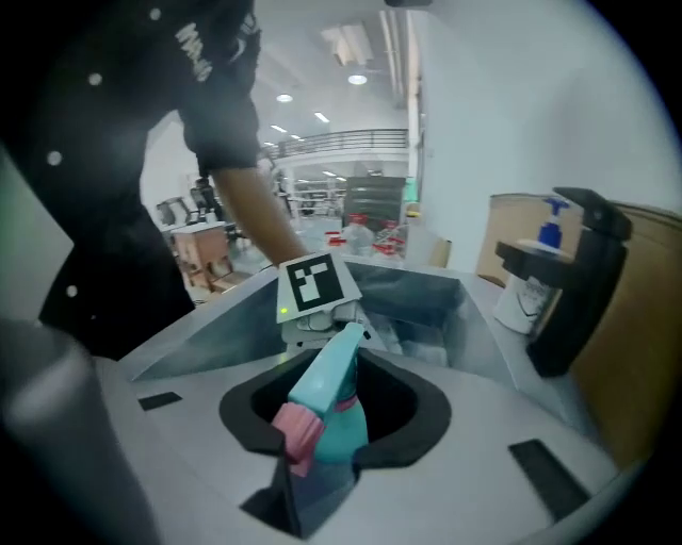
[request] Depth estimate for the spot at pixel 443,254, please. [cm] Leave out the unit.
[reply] 86
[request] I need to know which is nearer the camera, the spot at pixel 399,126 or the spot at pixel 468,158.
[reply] spot at pixel 468,158
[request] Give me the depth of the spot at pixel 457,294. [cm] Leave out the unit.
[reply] 29
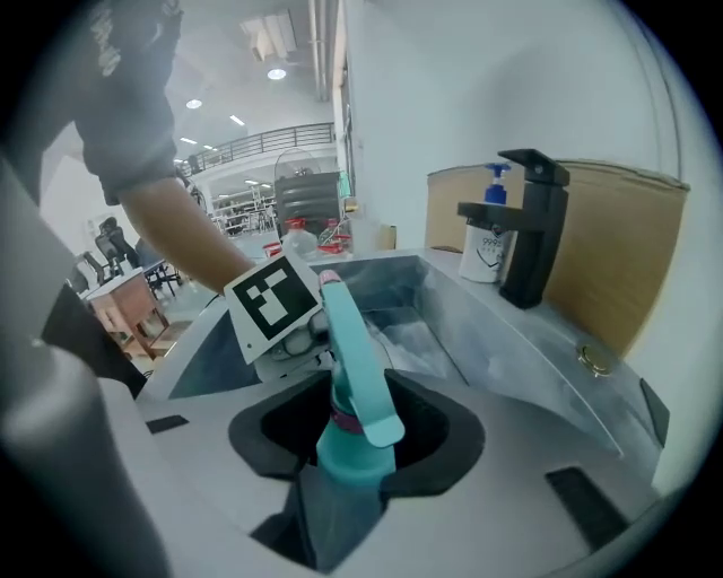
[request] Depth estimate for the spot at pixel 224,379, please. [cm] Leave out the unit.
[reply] 17
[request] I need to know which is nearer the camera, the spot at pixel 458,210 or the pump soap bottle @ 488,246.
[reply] spot at pixel 458,210
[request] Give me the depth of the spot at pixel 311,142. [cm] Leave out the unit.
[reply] 406
